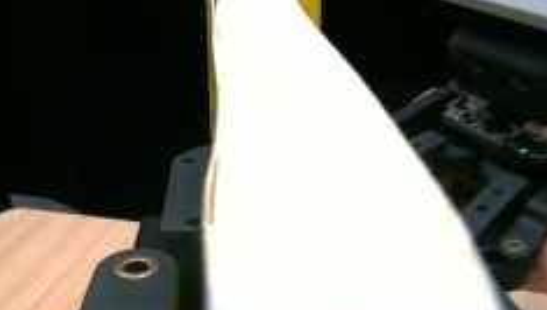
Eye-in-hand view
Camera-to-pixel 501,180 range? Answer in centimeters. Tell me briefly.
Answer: I'd say 20 centimetres.
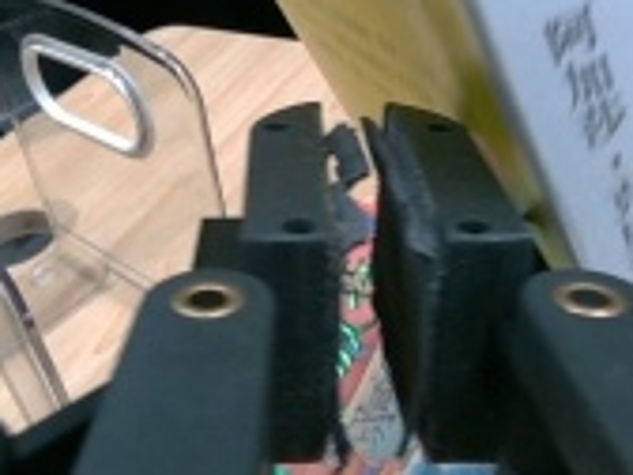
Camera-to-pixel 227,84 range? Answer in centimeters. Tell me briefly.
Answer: I'd say 54 centimetres.
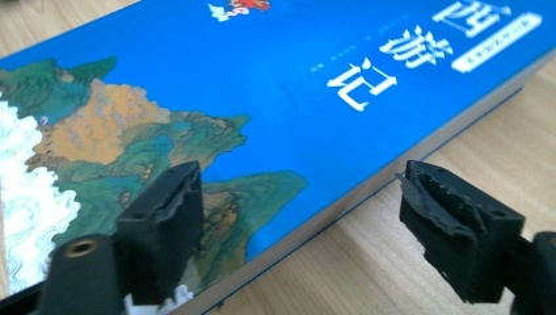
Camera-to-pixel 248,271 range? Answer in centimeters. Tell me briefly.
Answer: I'd say 10 centimetres.
